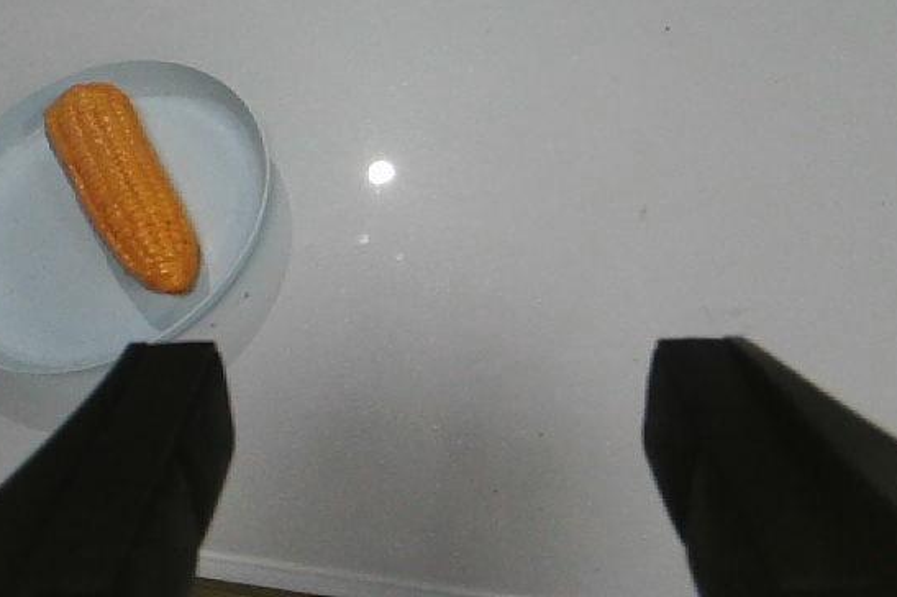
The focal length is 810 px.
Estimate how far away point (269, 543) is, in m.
0.34
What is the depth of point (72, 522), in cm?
7.7
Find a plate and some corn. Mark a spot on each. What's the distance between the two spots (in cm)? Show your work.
Plate: at (27, 292), depth ≈ 41.6 cm
Corn: at (97, 133), depth ≈ 40.8 cm
Difference in the image plane ≈ 9.0 cm
Depth difference = 41.6 − 40.8 = 0.8 cm
Distance = √(difference in the image plane² + depth difference²) = √(9.0² + 0.8²) = 9.0 cm
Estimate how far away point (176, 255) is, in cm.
38.4
